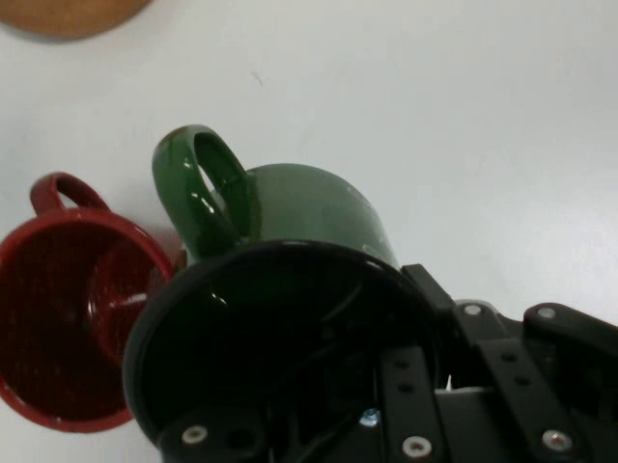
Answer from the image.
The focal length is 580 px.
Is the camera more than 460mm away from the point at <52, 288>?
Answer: No
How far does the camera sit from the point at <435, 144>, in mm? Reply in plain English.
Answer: Around 319mm.
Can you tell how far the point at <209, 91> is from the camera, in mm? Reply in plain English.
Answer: It's 336mm away.
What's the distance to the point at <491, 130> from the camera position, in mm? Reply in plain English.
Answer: That's 316mm.
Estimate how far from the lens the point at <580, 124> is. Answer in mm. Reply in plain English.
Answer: The point at <580, 124> sits about 310mm away.
